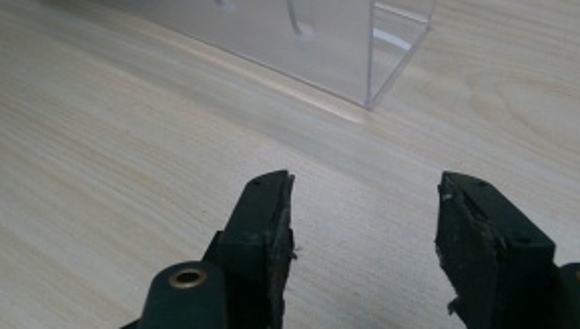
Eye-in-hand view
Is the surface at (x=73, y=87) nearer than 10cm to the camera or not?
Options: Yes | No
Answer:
No
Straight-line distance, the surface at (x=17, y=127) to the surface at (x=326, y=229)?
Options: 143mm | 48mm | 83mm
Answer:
143mm
